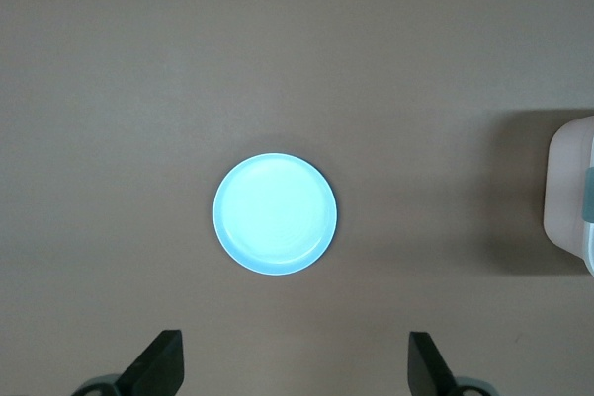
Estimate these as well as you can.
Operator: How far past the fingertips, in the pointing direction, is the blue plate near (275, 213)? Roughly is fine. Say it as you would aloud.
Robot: Four hundred twenty-seven millimetres.
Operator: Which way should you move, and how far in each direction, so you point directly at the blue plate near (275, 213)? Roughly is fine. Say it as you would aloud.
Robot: Fifty-eight millimetres left; seventeen millimetres up.
